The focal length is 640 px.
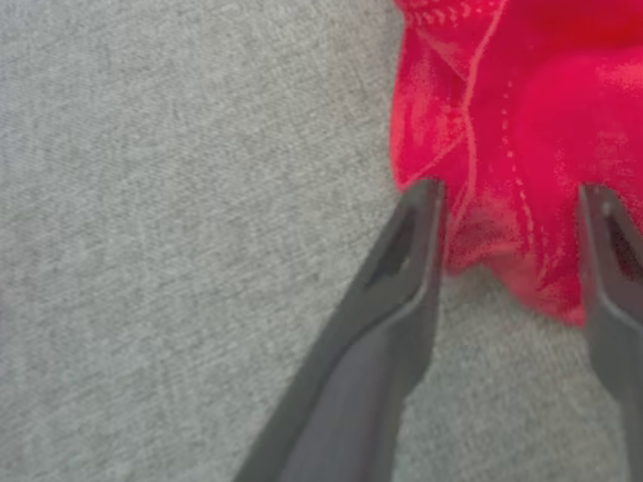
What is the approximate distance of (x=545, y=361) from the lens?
0.102 m

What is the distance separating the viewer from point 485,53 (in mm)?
99

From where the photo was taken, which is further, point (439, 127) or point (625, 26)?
point (439, 127)

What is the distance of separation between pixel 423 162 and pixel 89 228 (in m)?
0.072

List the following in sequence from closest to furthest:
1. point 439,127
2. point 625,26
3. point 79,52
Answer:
1. point 625,26
2. point 439,127
3. point 79,52

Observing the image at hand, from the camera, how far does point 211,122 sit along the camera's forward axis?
14.5cm

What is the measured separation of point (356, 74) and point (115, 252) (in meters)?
0.060

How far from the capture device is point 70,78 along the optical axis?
0.549 ft

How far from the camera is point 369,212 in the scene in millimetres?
122

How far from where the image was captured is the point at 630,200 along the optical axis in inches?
3.81

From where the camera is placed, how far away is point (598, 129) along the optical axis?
0.097 metres

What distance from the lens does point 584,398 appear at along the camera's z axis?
0.098m

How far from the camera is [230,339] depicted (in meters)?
0.125

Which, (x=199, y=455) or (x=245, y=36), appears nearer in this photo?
(x=199, y=455)

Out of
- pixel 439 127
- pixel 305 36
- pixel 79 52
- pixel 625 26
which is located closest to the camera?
pixel 625 26

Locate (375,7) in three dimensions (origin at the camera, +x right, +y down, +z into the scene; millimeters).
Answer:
(12, -53, 140)

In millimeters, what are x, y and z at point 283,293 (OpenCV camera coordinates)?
(-6, 10, 124)

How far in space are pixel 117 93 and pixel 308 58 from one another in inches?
1.84

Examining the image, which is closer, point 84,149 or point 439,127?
point 439,127

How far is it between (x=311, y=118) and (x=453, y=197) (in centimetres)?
4.2

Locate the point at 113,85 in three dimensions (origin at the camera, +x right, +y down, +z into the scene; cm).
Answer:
(-4.7, -3.7, 16.1)

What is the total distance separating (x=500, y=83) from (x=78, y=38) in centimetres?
11.6

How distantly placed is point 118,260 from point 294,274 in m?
0.038
